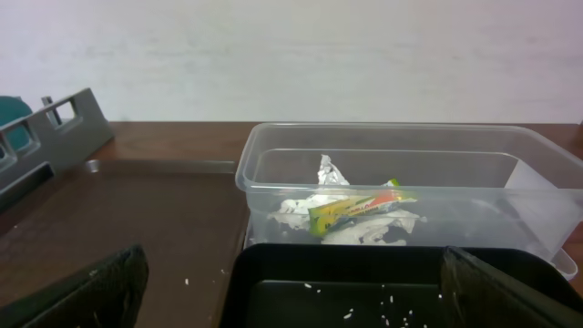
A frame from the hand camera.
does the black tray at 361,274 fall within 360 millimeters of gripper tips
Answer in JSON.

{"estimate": true}

